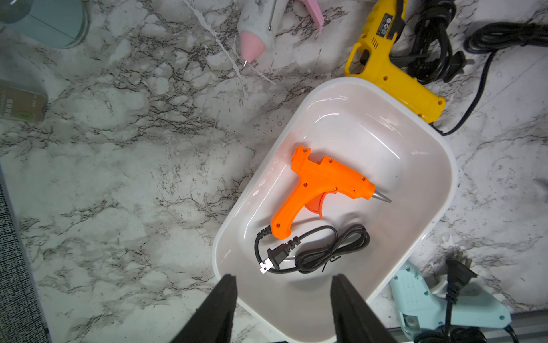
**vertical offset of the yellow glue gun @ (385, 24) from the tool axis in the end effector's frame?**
Up 12.7 centimetres.

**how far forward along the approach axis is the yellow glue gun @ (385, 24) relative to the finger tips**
Approx. 16.8 centimetres.

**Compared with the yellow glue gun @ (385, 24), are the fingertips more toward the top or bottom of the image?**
Bottom.

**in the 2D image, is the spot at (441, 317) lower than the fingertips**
Yes.

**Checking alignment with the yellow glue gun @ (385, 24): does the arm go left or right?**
Right.

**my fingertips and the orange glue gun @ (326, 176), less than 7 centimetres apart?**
No.

